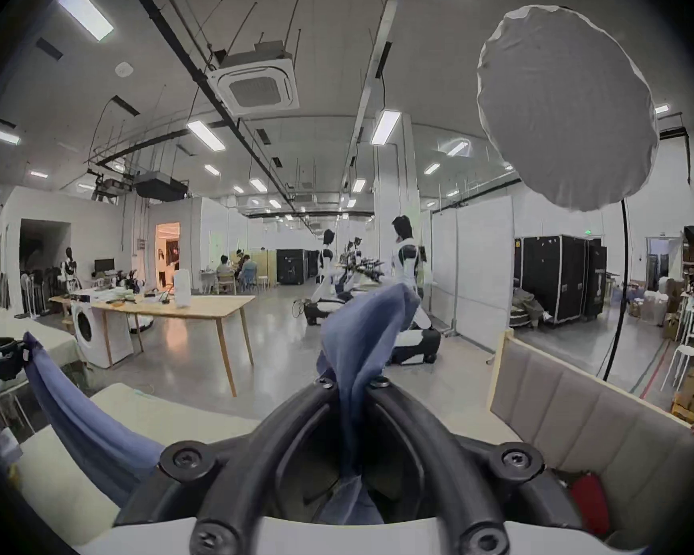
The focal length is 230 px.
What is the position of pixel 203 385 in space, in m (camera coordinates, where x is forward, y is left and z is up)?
(1.720, 1.364, -1.028)

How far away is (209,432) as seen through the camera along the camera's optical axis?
66.3 cm

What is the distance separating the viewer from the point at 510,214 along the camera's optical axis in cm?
187.7

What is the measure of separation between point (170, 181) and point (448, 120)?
8100mm

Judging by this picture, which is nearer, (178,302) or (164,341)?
(178,302)

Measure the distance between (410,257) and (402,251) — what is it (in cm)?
9.8

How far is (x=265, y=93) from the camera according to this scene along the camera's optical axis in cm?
212.4

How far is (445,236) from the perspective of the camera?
10.539 ft

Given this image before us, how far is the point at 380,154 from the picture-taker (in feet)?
17.644

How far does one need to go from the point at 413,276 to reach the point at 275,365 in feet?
5.667

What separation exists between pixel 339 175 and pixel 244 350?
790.3 cm

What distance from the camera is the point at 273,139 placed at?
20.670 ft

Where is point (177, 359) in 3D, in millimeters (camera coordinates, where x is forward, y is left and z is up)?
(2139, 2064, -997)

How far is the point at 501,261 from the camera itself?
2.054 meters

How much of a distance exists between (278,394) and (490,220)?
2.808m

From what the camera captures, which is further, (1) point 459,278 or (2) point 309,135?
(2) point 309,135

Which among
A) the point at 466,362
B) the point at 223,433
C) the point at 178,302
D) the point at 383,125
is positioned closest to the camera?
the point at 223,433

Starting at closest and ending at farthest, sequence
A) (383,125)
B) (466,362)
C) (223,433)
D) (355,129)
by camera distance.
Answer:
(223,433)
(466,362)
(383,125)
(355,129)

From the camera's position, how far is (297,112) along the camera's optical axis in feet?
16.247

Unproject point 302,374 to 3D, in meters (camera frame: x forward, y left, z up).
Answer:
(2.113, 0.451, -0.978)

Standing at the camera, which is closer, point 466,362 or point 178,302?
point 178,302

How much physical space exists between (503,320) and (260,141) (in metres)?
7.989

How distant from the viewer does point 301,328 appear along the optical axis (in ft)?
11.720
